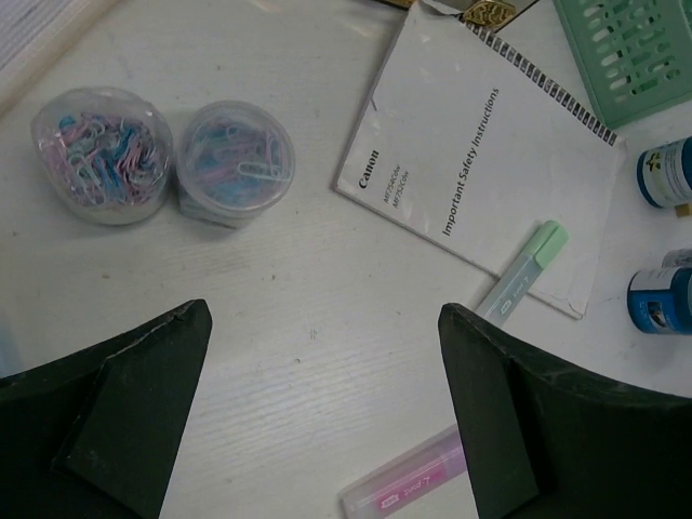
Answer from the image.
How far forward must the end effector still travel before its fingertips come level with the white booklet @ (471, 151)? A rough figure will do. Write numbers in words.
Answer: twenty centimetres
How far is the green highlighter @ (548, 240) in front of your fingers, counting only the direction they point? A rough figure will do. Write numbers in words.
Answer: fifteen centimetres
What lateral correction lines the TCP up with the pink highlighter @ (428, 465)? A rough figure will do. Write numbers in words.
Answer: seven centimetres right
